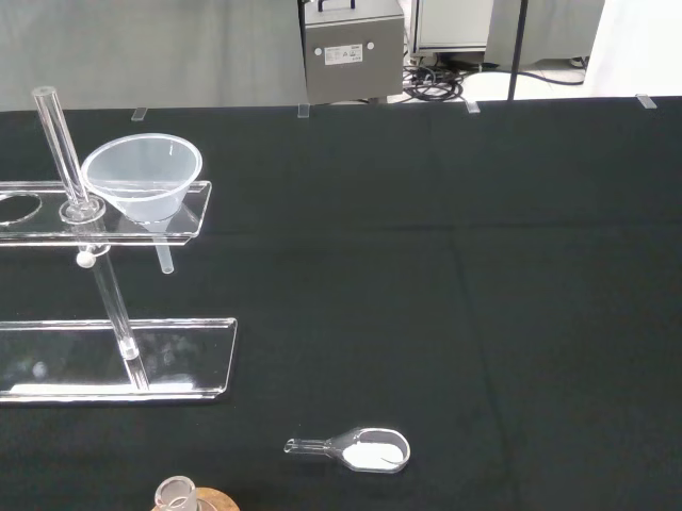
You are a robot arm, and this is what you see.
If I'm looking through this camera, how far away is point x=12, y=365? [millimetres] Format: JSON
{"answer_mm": 644}
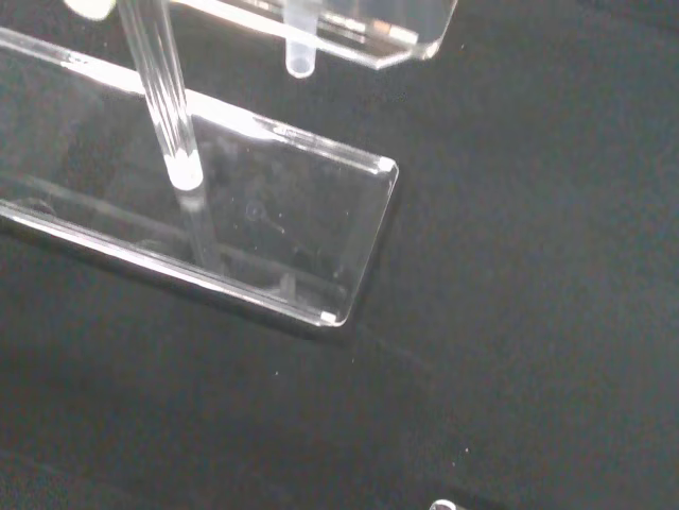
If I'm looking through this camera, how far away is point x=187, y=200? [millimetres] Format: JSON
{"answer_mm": 327}
